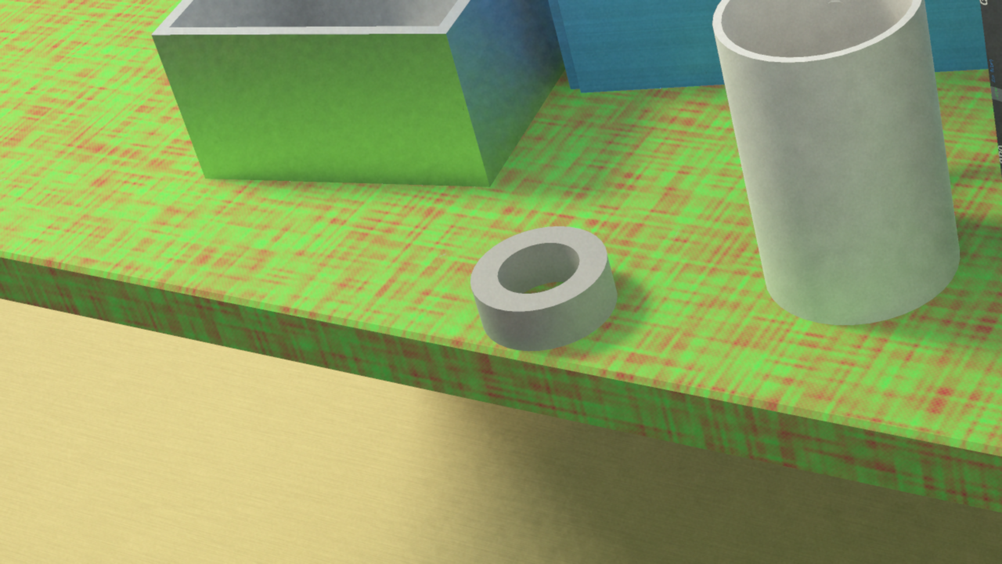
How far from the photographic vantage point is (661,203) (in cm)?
88.2

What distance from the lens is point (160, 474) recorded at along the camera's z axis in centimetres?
197.8

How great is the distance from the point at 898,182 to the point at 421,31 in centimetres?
22.2

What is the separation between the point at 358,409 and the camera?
1986 millimetres

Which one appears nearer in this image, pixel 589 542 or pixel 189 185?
pixel 189 185

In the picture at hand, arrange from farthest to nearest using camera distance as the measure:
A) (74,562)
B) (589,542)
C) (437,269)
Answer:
(74,562), (589,542), (437,269)

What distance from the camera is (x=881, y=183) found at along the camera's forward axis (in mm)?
756

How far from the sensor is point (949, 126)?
0.878m

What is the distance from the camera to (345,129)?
3.058ft

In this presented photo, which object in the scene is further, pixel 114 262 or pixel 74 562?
pixel 74 562

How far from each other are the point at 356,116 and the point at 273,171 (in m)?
0.059

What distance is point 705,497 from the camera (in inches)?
70.14

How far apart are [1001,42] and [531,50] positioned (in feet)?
0.883

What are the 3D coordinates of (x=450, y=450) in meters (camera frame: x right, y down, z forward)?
(-0.044, 0.146, 1.908)

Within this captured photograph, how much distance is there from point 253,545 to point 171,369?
29.8 centimetres

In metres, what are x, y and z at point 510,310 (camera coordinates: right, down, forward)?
(0.003, 0.011, 0.814)

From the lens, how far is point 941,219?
78.2 cm
